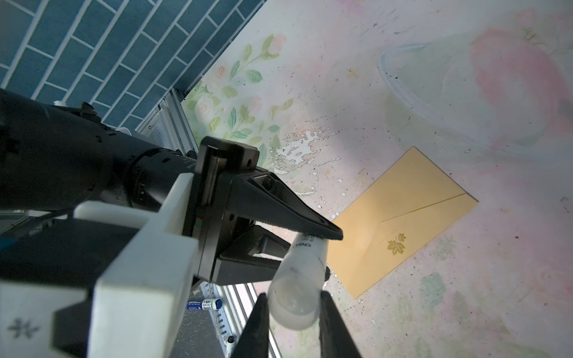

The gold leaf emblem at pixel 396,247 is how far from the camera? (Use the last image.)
Estimated at 310 millimetres.
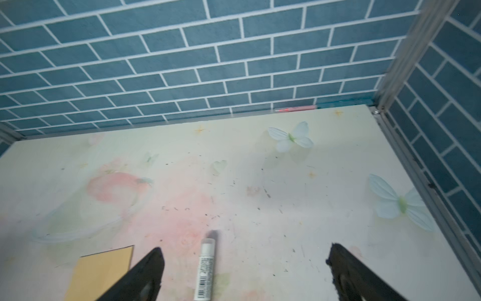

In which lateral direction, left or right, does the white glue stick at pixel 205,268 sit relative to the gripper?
Left for the white glue stick at pixel 205,268.
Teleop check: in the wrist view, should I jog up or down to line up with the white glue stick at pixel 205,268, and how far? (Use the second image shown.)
Target offset 194 millimetres down.
